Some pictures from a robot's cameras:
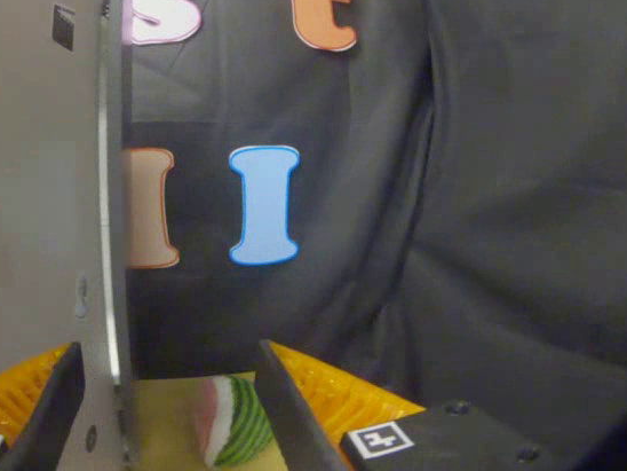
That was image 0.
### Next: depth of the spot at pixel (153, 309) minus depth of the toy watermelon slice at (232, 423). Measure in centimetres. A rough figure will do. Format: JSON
{"value_cm": 24}

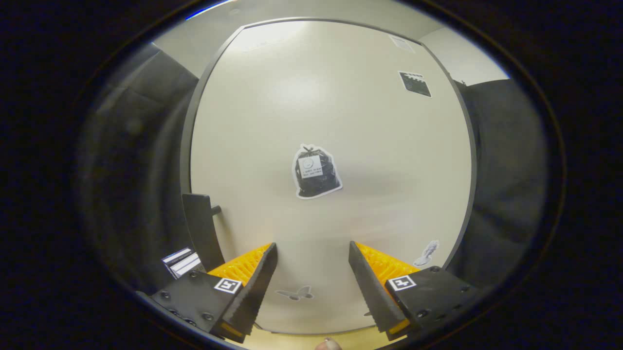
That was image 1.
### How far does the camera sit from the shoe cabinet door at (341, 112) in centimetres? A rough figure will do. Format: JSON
{"value_cm": 14}

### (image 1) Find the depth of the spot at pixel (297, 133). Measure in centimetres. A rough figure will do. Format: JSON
{"value_cm": 14}

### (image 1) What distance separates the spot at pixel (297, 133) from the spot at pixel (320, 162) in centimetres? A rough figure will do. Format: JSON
{"value_cm": 4}

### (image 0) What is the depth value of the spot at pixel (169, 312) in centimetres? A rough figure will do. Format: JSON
{"value_cm": 87}

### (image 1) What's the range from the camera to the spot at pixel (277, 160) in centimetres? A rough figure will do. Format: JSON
{"value_cm": 14}

